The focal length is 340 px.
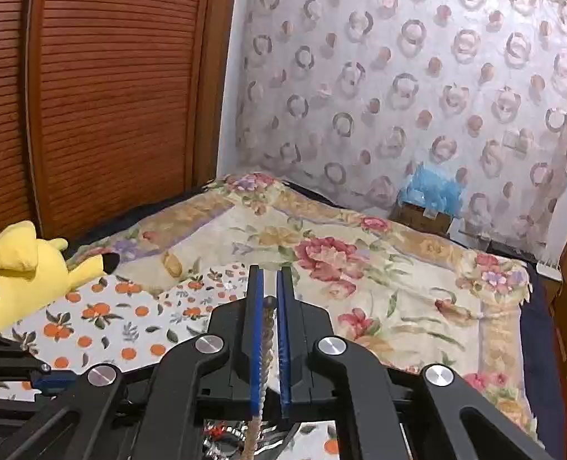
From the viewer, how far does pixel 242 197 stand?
55.64 inches

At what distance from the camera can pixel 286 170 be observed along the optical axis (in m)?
2.303

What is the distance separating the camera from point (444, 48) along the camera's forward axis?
5.163 ft

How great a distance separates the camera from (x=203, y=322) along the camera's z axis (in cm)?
81.0

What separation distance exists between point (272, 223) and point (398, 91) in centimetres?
114.4

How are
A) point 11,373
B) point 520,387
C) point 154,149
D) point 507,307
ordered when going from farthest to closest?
1. point 154,149
2. point 507,307
3. point 520,387
4. point 11,373

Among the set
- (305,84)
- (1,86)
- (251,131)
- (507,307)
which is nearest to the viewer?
(1,86)

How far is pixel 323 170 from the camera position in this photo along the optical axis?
7.176 ft

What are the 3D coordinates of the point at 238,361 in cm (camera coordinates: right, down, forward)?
(-1.1, 3.3, 8.1)

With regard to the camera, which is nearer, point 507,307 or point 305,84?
point 507,307

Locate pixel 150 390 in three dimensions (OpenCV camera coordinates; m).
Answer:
(-0.029, 0.037, 0.067)

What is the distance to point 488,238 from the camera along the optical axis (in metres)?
1.805

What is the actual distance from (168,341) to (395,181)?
1.847m

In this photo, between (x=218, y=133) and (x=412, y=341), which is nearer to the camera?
(x=412, y=341)

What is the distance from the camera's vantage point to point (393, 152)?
6.422 feet

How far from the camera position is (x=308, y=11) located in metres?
1.802

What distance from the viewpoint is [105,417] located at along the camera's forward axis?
5.9 cm

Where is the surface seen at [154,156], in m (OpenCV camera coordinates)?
(-0.486, -0.273, 1.213)

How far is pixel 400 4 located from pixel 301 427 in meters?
2.037

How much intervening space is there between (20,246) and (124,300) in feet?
1.172

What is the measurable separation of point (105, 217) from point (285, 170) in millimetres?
1422

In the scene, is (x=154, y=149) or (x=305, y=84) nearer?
(x=154, y=149)
